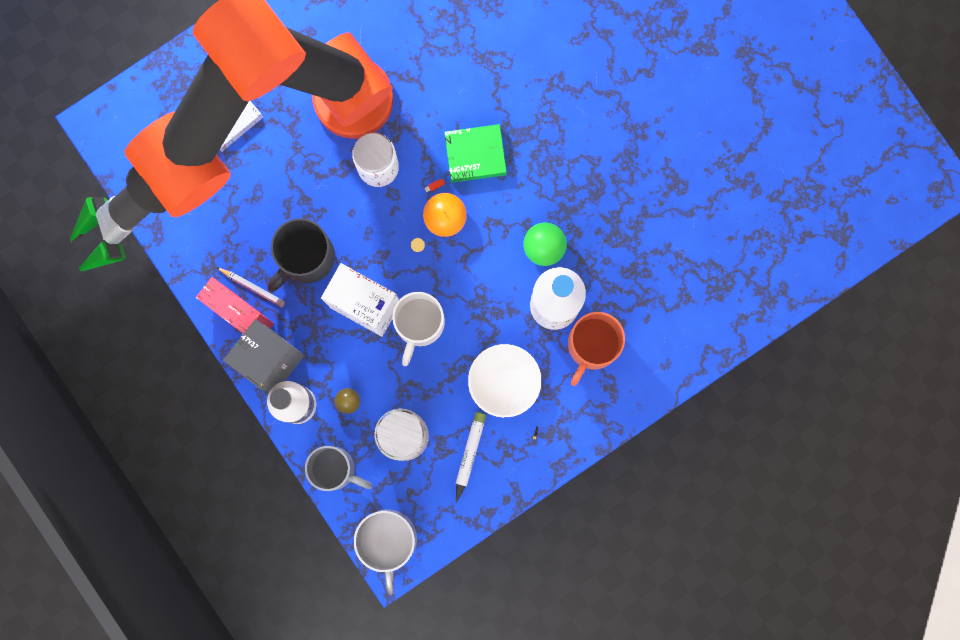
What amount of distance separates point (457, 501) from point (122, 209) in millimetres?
715

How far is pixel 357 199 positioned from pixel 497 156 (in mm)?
229

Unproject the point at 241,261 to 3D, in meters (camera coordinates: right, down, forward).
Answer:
(-0.372, -0.091, 2.792)

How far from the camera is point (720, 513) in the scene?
3375 millimetres

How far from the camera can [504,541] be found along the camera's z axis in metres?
3.372

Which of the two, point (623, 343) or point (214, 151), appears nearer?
point (214, 151)

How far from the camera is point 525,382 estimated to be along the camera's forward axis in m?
2.770

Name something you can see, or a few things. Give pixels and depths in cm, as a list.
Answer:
- jar [401, 435]: 261.6 cm

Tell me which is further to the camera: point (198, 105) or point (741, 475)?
point (741, 475)

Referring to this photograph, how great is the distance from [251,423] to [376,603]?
413mm

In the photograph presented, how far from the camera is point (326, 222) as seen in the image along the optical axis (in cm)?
279.6

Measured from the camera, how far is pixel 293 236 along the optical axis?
2.791 metres

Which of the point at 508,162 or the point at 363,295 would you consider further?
the point at 508,162

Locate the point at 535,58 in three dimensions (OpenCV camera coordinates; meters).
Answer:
(0.087, -0.411, 2.818)

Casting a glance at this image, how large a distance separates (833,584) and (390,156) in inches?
50.88

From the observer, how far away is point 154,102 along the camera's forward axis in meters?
2.813

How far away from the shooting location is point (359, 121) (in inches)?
109.22

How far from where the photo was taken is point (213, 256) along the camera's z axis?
9.161 feet
